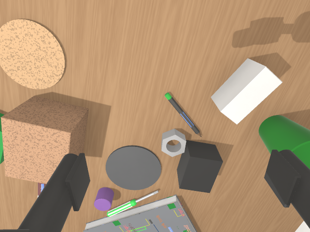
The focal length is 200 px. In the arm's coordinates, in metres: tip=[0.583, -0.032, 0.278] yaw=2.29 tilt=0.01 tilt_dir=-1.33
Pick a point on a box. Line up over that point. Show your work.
Box: pixel (245, 90)
Going straight down, the gripper lands at: (163, 65)
Gap right in the picture ≈ 0.101 m
Gap up in the picture ≈ -0.020 m
Picture right, in the arm's axes = (cos(yaw), sin(yaw)) = (cos(2.29), sin(2.29)) = (-0.659, 0.752)
Picture up, in the arm's axes = (-sin(yaw), cos(yaw)) = (-0.752, -0.659)
Move = gap right * picture right + gap up * picture up = 0.101 * (-0.659, 0.752) + (-0.020) * (-0.752, -0.659) = (-0.052, 0.089) m
Target = tip + move = (0.583, -0.032) + (-0.052, 0.089) = (0.531, 0.057) m
Distance to move = sqrt((-0.052)^2 + 0.089^2) = 0.103 m
Lined up to begin with (within 0.02 m)? 0.103 >= 0.02, so no
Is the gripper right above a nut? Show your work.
Nut: pixel (174, 147)
Going straight down, the gripper lands at: (163, 65)
Gap right in the picture ≈ 0.020 m
Gap up in the picture ≈ -0.140 m
Picture right, in the arm's axes = (cos(yaw), sin(yaw)) = (cos(2.29), sin(2.29)) = (-0.659, 0.752)
Picture up, in the arm's axes = (-sin(yaw), cos(yaw)) = (-0.752, -0.659)
Move = gap right * picture right + gap up * picture up = 0.020 * (-0.659, 0.752) + (-0.140) * (-0.752, -0.659) = (0.092, 0.107) m
Target = tip + move = (0.583, -0.032) + (0.092, 0.107) = (0.675, 0.075) m
Distance to move = sqrt(0.092^2 + 0.107^2) = 0.141 m
Lined up (within 0.02 m)? 0.141 >= 0.02, so no
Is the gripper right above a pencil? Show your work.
Pencil: pixel (182, 113)
Going straight down, the gripper lands at: (163, 65)
Gap right in the picture ≈ 0.031 m
Gap up in the picture ≈ -0.075 m
Picture right, in the arm's axes = (cos(yaw), sin(yaw)) = (cos(2.29), sin(2.29)) = (-0.659, 0.752)
Picture up, in the arm's axes = (-sin(yaw), cos(yaw)) = (-0.752, -0.659)
Move = gap right * picture right + gap up * picture up = 0.031 * (-0.659, 0.752) + (-0.075) * (-0.752, -0.659) = (0.036, 0.073) m
Target = tip + move = (0.583, -0.032) + (0.036, 0.073) = (0.619, 0.041) m
Distance to move = sqrt(0.036^2 + 0.073^2) = 0.081 m
Lined up (within 0.02 m)? 0.081 >= 0.02, so no
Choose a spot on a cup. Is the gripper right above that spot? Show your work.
Cup: pixel (286, 137)
Going straight down, the gripper lands at: (163, 65)
Gap right in the picture ≈ 0.164 m
Gap up in the picture ≈ -0.085 m
Picture right, in the arm's axes = (cos(yaw), sin(yaw)) = (cos(2.29), sin(2.29)) = (-0.659, 0.752)
Picture up, in the arm's axes = (-sin(yaw), cos(yaw)) = (-0.752, -0.659)
Move = gap right * picture right + gap up * picture up = 0.164 * (-0.659, 0.752) + (-0.085) * (-0.752, -0.659) = (-0.044, 0.179) m
Target = tip + move = (0.583, -0.032) + (-0.044, 0.179) = (0.539, 0.147) m
Distance to move = sqrt((-0.044)^2 + 0.179^2) = 0.184 m
Lined up (within 0.02 m)? 0.184 >= 0.02, so no
